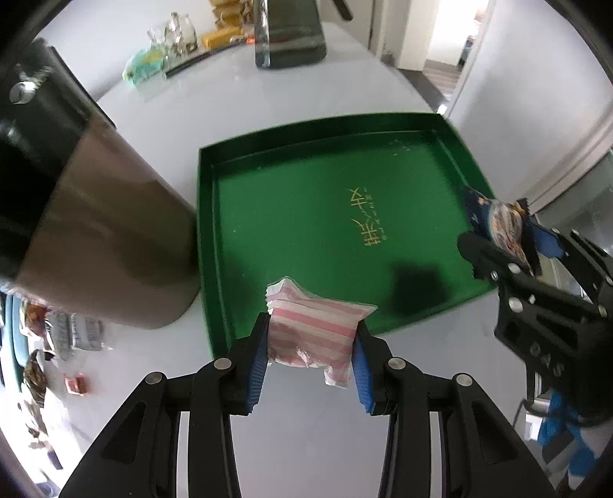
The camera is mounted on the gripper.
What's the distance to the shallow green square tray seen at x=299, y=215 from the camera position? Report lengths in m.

0.217 metres

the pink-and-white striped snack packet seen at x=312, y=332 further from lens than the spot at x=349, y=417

nope

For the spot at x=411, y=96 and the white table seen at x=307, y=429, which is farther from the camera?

the spot at x=411, y=96

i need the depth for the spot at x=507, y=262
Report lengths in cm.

9.0 centimetres

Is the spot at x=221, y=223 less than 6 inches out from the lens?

nope

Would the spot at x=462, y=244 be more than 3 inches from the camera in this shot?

yep

